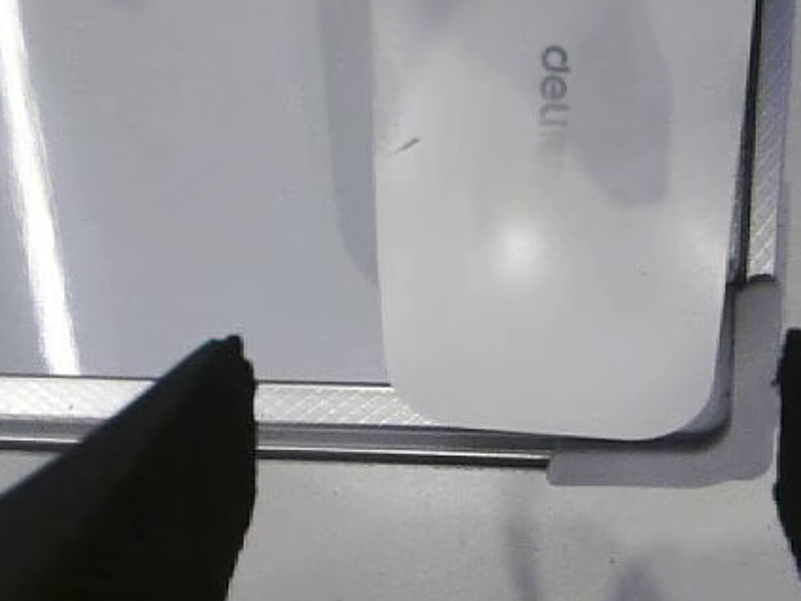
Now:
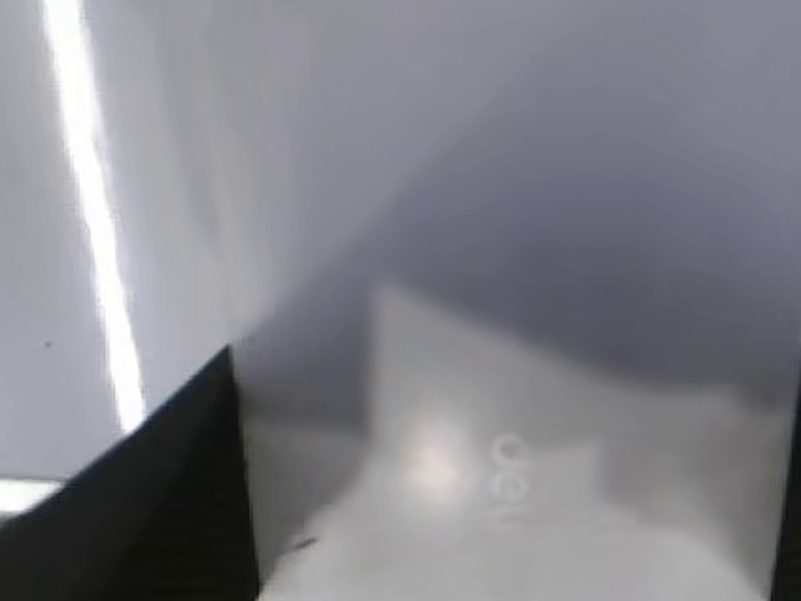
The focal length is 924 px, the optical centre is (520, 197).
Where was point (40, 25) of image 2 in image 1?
out of view
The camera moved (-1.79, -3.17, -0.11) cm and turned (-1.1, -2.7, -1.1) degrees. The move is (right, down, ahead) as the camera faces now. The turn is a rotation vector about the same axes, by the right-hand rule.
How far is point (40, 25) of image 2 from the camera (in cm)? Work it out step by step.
In image 1: out of view, so can't triangulate
Depth ≈ 19.9 cm
